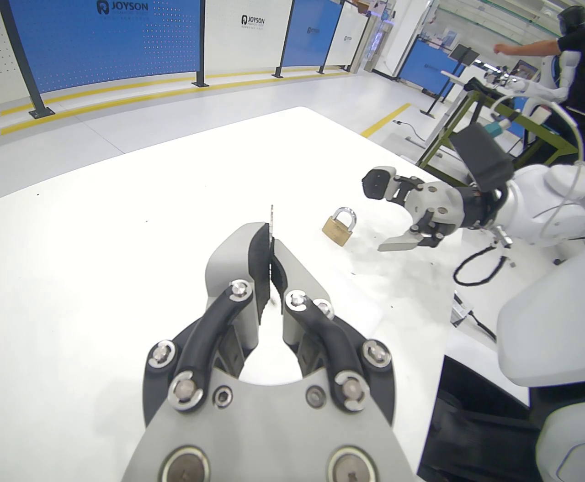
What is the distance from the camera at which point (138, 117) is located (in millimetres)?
1613

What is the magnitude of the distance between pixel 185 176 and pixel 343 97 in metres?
3.844

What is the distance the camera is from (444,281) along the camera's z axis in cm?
36.7

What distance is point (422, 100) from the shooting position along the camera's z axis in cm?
455.7

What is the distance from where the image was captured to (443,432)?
1.615ft

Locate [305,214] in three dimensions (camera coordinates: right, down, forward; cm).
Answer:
(4.9, -5.1, 39.2)

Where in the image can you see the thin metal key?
(271, 220)

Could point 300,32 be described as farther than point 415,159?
Yes

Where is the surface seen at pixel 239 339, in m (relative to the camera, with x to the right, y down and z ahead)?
(-0.016, 0.039, 0.089)

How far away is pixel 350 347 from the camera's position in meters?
0.071

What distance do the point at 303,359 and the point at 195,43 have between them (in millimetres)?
2927

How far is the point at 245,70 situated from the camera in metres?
2.818

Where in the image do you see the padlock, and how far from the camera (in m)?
(340,226), 0.349 m

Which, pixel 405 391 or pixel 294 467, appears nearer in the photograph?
pixel 294 467

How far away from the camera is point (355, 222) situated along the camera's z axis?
1.128 ft

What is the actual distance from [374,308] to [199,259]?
24.8 centimetres

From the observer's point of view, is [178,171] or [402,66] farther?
[402,66]

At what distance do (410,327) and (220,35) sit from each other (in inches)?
123.53

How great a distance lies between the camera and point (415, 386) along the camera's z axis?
0.808 ft
